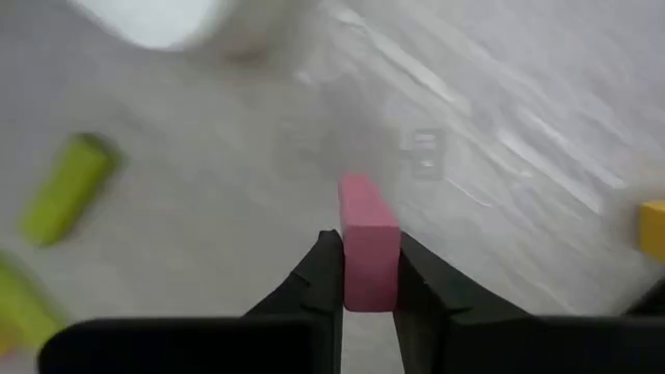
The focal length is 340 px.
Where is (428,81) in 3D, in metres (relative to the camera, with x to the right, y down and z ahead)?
(0.056, -0.061, 0.194)

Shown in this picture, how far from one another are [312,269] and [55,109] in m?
0.235

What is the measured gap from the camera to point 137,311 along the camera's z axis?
245mm

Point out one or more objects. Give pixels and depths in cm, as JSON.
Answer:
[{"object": "pink block", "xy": [366, 212], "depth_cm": 9.6}]

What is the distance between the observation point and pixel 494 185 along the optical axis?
20.4cm

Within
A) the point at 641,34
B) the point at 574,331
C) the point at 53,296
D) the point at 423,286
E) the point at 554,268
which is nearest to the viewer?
the point at 574,331

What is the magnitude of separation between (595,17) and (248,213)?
22.8cm

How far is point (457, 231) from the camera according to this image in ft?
0.697

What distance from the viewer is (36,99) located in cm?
21.6

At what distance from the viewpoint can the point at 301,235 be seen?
0.727ft

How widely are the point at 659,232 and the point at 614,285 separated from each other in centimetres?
4.3

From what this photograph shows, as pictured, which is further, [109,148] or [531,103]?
[109,148]

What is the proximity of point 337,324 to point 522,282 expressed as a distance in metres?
0.192

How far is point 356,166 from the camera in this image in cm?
21.0

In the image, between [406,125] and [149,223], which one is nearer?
[406,125]

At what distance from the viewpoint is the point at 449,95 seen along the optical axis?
0.195 meters

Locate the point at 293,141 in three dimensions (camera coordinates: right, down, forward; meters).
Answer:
(-0.023, -0.028, 0.209)

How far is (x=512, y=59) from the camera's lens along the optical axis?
188 mm
